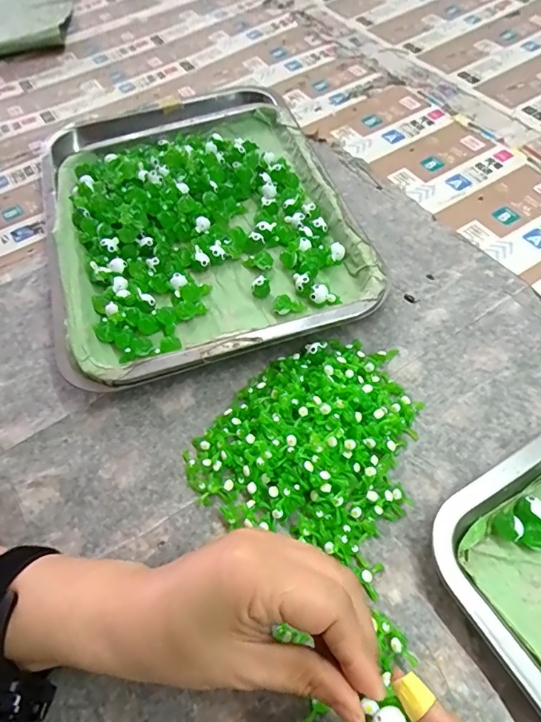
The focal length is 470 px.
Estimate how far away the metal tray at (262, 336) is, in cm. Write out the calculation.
Edge pixels: (54, 356), (379, 259)
Physical size ~ 31.4 cm
Apparent size = sqrt((379 - 54)**2 + (356 - 259)**2) = 339 px
Depth = focal length * physical size / apparent size = 470 * 31.4 / 339 = 43.5 cm
